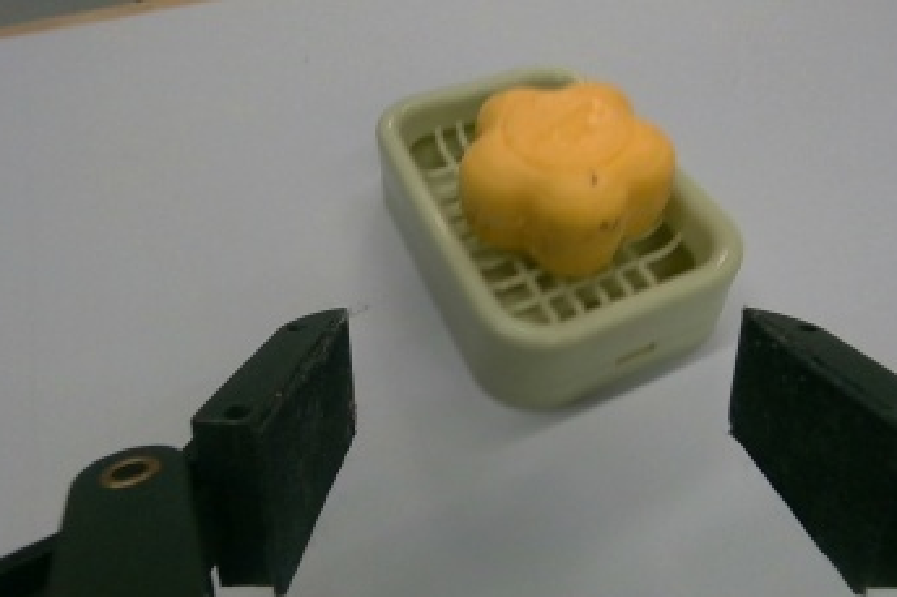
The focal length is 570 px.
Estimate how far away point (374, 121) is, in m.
0.256
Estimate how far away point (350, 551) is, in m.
0.146
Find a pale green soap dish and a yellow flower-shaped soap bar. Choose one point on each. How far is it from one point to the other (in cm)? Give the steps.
Pale green soap dish: pixel (556, 334), depth ≈ 14.8 cm
Yellow flower-shaped soap bar: pixel (569, 162), depth ≈ 15.5 cm
Offset across the image ≈ 4.7 cm
Depth offset = 15.5 - 14.8 = 0.7 cm
Distance = √(offset across the image² + depth offset²) = √(4.7² + 0.7²) = 4.8 cm
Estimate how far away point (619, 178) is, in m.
0.155
